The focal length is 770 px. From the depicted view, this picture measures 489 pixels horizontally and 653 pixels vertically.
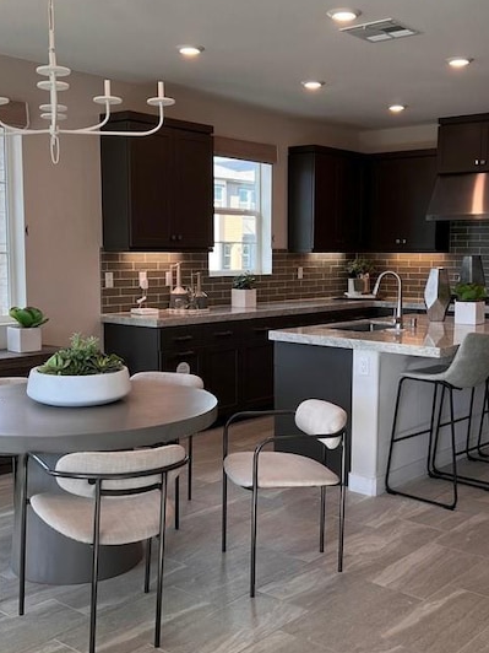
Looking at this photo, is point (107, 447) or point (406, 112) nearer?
point (107, 447)

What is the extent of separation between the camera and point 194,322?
593cm

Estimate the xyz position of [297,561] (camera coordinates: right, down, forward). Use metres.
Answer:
(0.25, 1.10, 3.57)

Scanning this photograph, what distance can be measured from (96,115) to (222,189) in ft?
5.22

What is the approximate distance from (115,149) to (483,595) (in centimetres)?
412

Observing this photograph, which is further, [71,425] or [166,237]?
[166,237]

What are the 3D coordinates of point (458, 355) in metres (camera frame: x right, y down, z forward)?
(1.20, 0.16, 4.22)

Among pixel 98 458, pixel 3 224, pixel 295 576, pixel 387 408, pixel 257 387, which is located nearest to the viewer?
pixel 98 458

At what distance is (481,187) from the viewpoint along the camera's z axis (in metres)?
7.11

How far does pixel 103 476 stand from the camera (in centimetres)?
267

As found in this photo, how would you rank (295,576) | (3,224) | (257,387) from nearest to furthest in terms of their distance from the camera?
1. (295,576)
2. (3,224)
3. (257,387)

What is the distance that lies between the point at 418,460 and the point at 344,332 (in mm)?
956

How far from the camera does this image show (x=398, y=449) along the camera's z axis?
4661mm

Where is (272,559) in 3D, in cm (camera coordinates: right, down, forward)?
(13, 109, 360)

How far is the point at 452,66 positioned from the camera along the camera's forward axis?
5326mm

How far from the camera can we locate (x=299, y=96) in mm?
6531

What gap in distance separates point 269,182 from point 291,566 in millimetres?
4716

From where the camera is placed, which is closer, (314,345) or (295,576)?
(295,576)

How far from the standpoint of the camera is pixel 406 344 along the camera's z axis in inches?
167

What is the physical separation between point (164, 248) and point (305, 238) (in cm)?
202

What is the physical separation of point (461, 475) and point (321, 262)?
374cm

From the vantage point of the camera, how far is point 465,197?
718cm

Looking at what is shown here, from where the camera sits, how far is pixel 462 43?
15.5 ft
